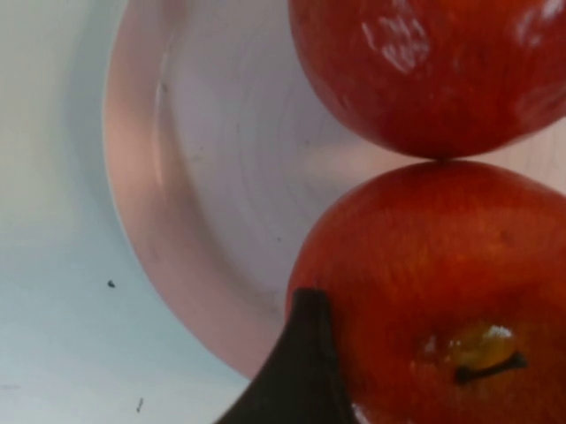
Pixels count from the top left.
the surface at (476,191) camera depth = 10.5 cm
the held apple at pixel (441,283) depth estimate = 9.6 cm
the surface at (154,30) observed depth = 17.9 cm
